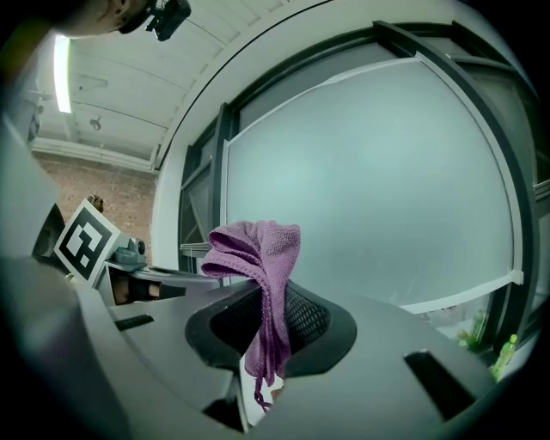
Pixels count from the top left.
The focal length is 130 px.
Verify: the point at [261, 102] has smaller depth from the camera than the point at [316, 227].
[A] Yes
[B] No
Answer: [B]
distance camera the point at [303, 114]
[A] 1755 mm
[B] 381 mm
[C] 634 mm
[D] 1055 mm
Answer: [C]
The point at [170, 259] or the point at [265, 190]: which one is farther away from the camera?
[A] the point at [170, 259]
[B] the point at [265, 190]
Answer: [A]
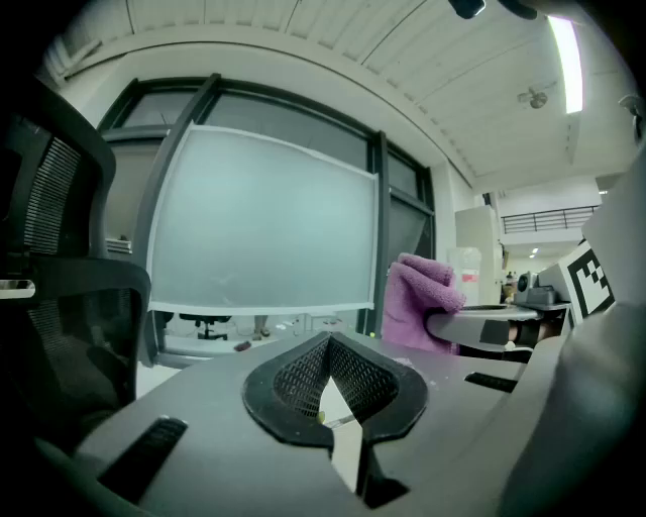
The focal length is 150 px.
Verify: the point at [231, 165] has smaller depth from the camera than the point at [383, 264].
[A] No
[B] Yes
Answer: [B]
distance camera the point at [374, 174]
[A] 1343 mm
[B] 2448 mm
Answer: [A]
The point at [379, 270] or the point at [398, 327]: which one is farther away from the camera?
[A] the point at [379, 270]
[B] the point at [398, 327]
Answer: [A]
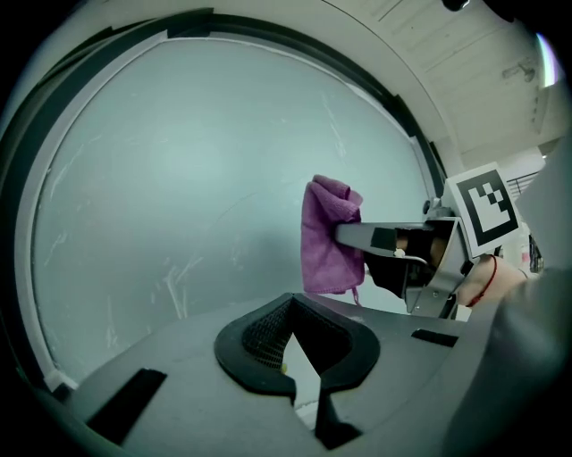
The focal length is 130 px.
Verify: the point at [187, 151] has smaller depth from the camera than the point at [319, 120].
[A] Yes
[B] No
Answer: [A]
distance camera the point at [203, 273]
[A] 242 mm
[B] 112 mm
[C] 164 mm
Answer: [C]
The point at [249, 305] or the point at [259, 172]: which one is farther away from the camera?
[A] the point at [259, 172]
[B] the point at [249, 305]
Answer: [A]
